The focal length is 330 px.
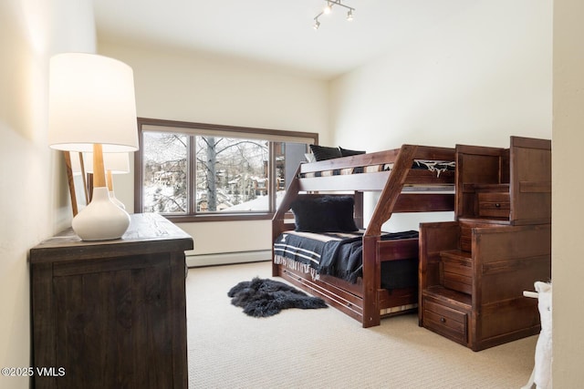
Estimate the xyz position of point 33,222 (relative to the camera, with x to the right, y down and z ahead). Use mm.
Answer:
(-757, 83, 957)

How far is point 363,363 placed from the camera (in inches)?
75.0

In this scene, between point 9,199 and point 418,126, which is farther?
point 418,126

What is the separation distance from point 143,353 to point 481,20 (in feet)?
12.3

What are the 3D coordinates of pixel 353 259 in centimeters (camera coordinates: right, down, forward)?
(48, 50, 255)

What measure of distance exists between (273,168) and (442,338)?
330 centimetres

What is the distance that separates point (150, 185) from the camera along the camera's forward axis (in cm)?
427

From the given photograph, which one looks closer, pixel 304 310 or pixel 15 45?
pixel 15 45

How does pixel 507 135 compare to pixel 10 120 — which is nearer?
pixel 10 120

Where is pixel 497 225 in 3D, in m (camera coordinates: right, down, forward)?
(1.41, 0.21, 2.24)

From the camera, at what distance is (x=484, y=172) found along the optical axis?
2615 mm

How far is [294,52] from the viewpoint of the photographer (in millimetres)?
4176

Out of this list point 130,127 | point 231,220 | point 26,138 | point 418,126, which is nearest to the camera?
point 26,138

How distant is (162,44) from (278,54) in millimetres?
1414

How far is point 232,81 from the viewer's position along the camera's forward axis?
4559mm

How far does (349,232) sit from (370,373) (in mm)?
1970

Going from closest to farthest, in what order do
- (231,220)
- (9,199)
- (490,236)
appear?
(9,199), (490,236), (231,220)

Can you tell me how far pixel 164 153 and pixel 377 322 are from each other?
133 inches

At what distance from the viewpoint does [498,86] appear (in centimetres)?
298

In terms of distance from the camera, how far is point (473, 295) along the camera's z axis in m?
2.08

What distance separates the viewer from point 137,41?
3.88m

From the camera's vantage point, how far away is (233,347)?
2.12 metres

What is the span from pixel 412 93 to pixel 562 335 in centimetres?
355
